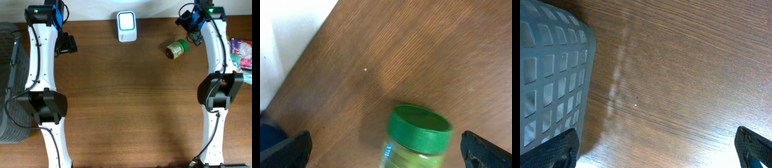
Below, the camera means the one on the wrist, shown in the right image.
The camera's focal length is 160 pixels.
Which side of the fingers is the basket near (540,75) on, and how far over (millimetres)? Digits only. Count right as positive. -117
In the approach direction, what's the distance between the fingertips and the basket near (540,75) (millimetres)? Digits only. 72
